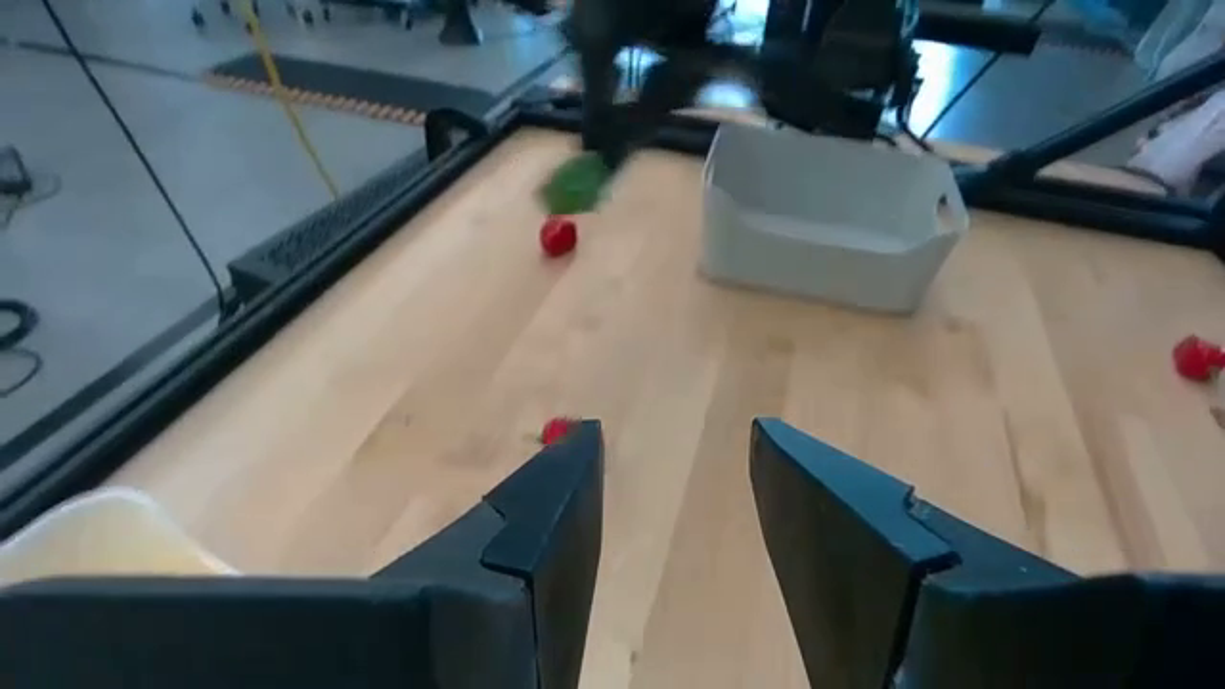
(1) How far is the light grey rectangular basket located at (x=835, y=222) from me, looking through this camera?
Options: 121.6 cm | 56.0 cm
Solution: 56.0 cm
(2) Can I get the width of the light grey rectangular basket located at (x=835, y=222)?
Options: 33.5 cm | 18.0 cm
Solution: 18.0 cm
